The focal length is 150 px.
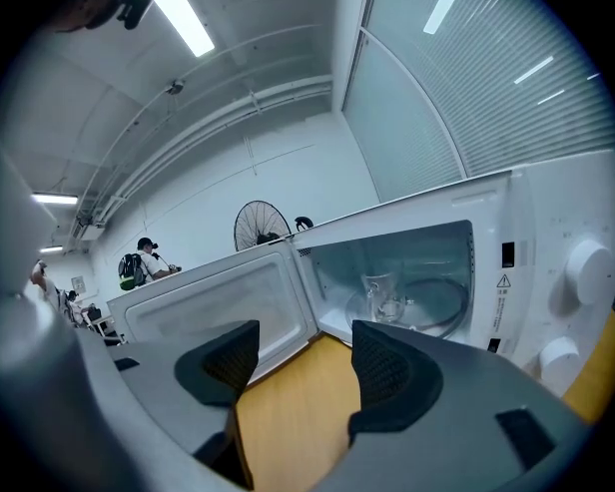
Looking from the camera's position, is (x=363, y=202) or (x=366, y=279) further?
(x=363, y=202)

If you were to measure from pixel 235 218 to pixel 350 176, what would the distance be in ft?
5.42

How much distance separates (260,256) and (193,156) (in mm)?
2873

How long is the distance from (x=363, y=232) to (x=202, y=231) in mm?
2446

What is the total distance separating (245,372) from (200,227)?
2506mm

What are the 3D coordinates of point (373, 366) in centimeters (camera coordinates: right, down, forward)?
(3.6, 6.5, 6.4)

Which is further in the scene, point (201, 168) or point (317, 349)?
point (201, 168)

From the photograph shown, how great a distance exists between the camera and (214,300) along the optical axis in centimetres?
21.9

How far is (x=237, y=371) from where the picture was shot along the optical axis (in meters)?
0.06

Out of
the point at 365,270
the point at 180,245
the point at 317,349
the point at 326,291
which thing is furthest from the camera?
the point at 180,245

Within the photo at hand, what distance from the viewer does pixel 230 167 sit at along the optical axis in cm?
191.7

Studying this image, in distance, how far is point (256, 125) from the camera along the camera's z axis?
1867mm

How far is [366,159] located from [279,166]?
114.3cm

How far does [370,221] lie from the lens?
17.0 centimetres

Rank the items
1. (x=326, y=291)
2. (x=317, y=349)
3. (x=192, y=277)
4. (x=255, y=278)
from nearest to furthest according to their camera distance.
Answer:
(x=192, y=277), (x=255, y=278), (x=317, y=349), (x=326, y=291)

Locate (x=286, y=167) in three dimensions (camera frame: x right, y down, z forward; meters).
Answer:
(-0.289, -1.075, 1.893)

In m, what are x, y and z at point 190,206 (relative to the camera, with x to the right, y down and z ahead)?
(-1.843, -0.630, 1.959)

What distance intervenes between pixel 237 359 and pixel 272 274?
0.22 m

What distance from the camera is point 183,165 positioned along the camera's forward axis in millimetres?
1922

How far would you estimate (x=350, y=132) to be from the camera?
1588 mm

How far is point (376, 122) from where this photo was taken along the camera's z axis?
3.506 feet

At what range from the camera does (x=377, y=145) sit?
1227 millimetres

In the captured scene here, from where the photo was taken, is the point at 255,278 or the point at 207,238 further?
the point at 207,238
